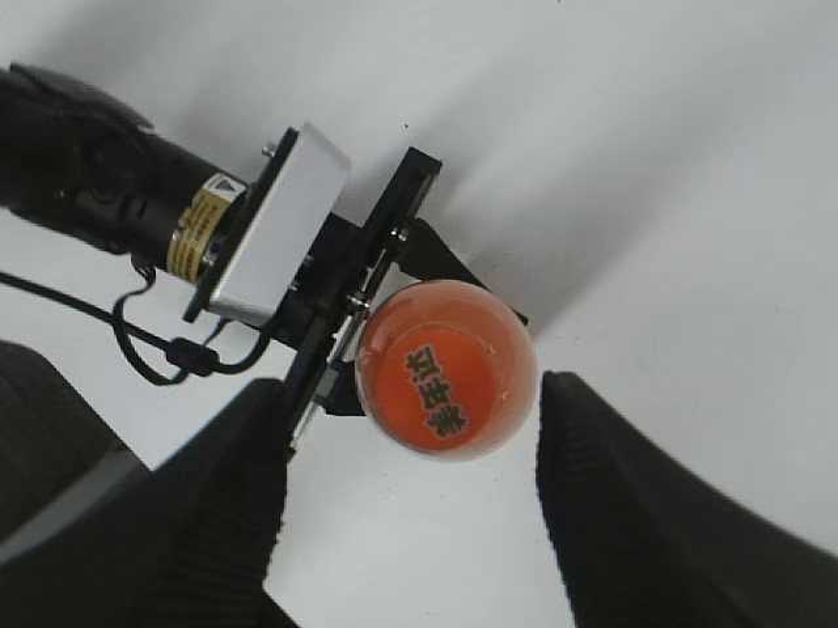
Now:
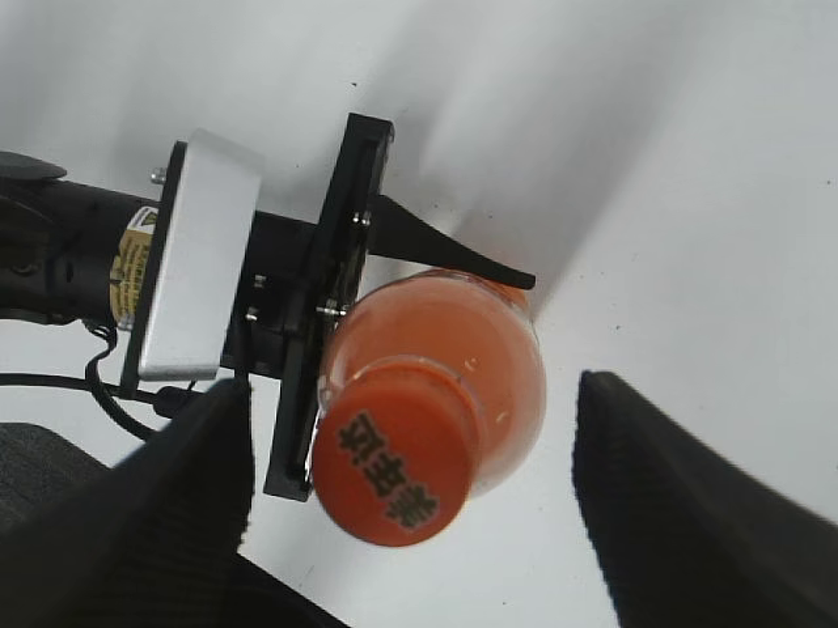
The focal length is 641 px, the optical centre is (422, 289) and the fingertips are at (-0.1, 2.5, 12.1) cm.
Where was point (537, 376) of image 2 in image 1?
[532, 375]
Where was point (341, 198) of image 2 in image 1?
[385, 212]
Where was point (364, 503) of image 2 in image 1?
[413, 411]
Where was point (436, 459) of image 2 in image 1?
[473, 390]
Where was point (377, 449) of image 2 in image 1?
[433, 374]
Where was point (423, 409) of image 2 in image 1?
[472, 351]
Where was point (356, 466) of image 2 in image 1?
[414, 383]
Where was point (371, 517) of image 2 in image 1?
[415, 423]
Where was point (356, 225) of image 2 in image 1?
[393, 238]
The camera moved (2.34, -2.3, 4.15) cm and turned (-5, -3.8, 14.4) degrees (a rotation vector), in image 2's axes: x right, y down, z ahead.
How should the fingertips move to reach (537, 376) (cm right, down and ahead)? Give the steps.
In image 1: (532, 375)
Lens distortion: small
Corrected for the turn = (532, 375) rotated by (5, 3.8, -14.4) degrees = (586, 284)
Disparity in y = 284 − 376 = -92 px
Pixels from centre = 284 − 289 = -5 px
Depth = (focal length × move down − pixels from centre × move ahead) / disparity = (641 × (-2.3) − (-5) × 4.15) / (-92) = (-1474.3 − (-20.75)) / (-92) = -1453.55 / (-92) = 15.8 cm
Right of the camera = (x − centre x) × depth / focal length = (537 − 422) × 15.8 / 641 = 2.8 cm
Down from the camera = (y − centre y) × depth / focal length = (376 − 289) × 15.8 / 641 = 2.1 cm
From the fingertips = (right, down, depth) − fingertips = (2.8, 2.1, 15.8) − (-0.1, 2.5, 12.1) = (2.9, -0.4, 3.7) cm
Between the fingers? no
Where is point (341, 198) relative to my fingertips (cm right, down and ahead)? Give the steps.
In image 1: (385, 212)
Lens distortion: small
Corrected for the turn = (385, 212) rotated by (5, 3.8, -14.4) degrees = (402, 162)
Disparity in x = 402 − 341 = 61 px
Pixels from centre = 402 − 422 = -20 px
Depth = (focal length × move right − pixels from centre × move ahead) / disparity = (641 × 2.34 − (-20) × 4.15) / 61 = (1499.94 − (-83)) / 61 = 1582.94 / 61 = 25.9 cm
Right of the camera = (x − centre x) × depth / focal length = (341 − 422) × 25.9 / 641 = -3.3 cm
Down from the camera = (y − centre y) × depth / focal length = (198 − 289) × 25.9 / 641 = -3.7 cm
From the fingertips = (right, down, depth) − fingertips = (-3.3, -3.7, 25.9) − (-0.1, 2.5, 12.1) = (-3.2, -6.2, 13.8) cm
Between the fingers? no
